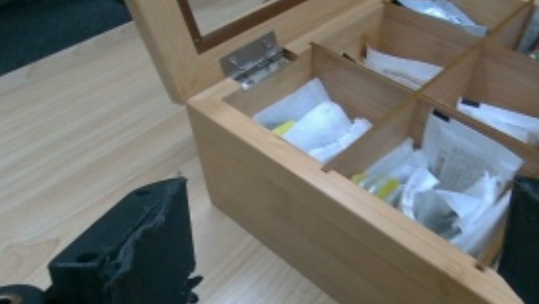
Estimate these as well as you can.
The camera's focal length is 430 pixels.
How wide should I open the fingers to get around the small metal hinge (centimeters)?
1.8cm.
